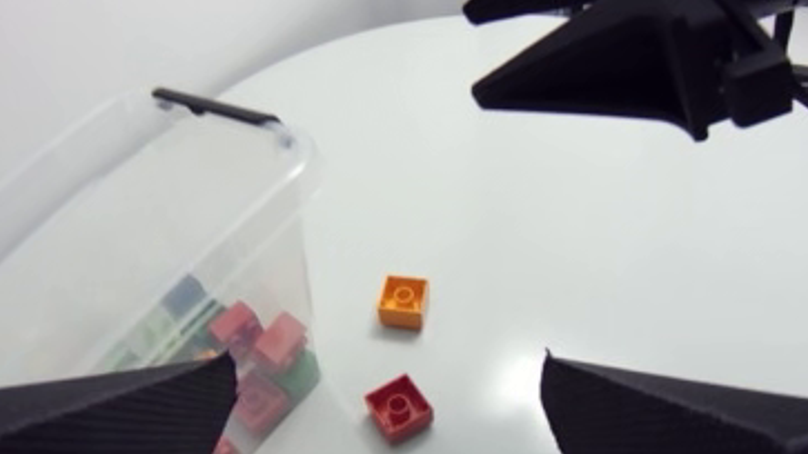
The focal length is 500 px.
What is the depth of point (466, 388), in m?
0.33
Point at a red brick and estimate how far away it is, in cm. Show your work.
Pixel: (401, 406)
Endpoints: (383, 383), (414, 438)
Apparent size = sqrt((414 - 383)^2 + (438 - 383)^2) = 63 px
Physical size ≈ 4.0 cm
Distance from the camera = focal length * physical size / apparent size = 500 * 4.0 / 63 = 31.7 cm
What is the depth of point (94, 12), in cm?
47.4
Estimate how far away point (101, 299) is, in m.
0.33
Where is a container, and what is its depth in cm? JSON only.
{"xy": [119, 210], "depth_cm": 31.9}
